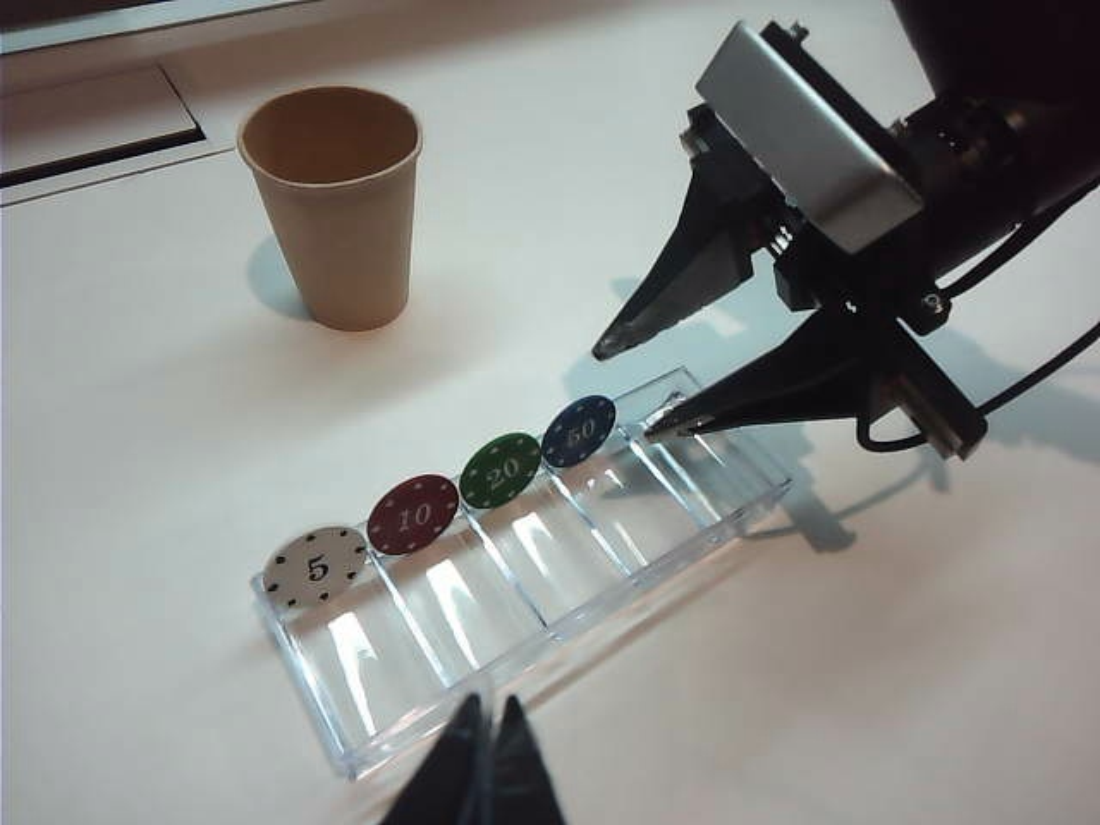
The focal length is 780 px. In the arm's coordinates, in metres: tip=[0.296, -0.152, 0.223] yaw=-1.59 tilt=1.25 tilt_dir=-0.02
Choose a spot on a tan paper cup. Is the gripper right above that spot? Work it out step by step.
Tan paper cup: pixel (336, 196)
Going straight down, the gripper lands: below the image
Offset right in the image ≈ -0.084 m
Offset up in the image ≈ 0.236 m
Image right, in the arm's axes = (cos(yaw), sin(yaw)) = (cos(-1.59), sin(-1.59)) = (-0.019, -1.000)
Image up, in the arm's axes = (-sin(yaw), cos(yaw)) = (1.000, -0.019)
Move = offset right × image right + offset up × image up = -0.084 × (-0.019, -1.000) + 0.236 × (1.000, -0.019) = (0.238, 0.080) m
Goal = tip + move = (0.296, -0.152) + (0.238, 0.080) = (0.534, -0.072) m
Length of the move = √(0.238² + 0.080²) = 0.251 m
Lined up (within 0.02 m)? 0.251 ≥ 0.02, so no
